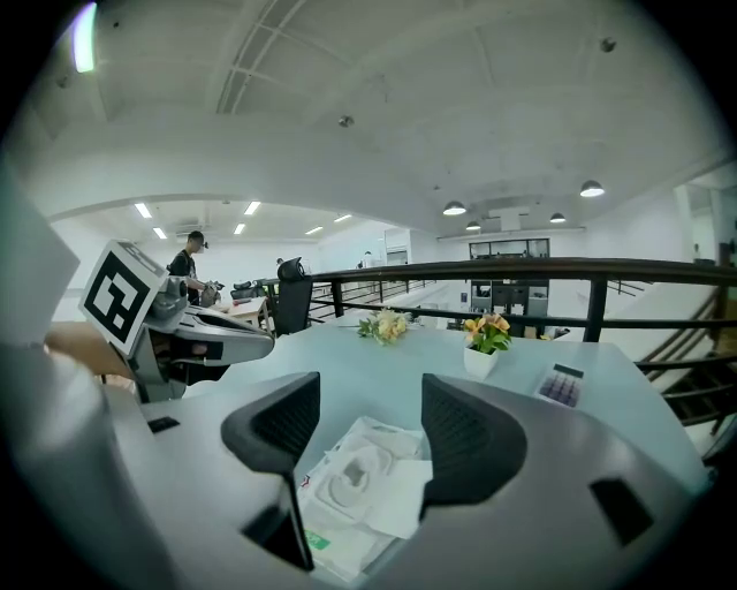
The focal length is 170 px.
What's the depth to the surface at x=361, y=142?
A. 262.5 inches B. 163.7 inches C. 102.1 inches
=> C. 102.1 inches
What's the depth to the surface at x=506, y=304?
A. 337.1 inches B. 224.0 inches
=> B. 224.0 inches
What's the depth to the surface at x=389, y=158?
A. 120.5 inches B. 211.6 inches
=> A. 120.5 inches
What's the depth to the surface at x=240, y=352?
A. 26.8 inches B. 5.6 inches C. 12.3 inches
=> B. 5.6 inches
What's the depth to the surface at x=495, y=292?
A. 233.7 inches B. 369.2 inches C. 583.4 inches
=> A. 233.7 inches
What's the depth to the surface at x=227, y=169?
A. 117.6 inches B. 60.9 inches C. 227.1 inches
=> B. 60.9 inches
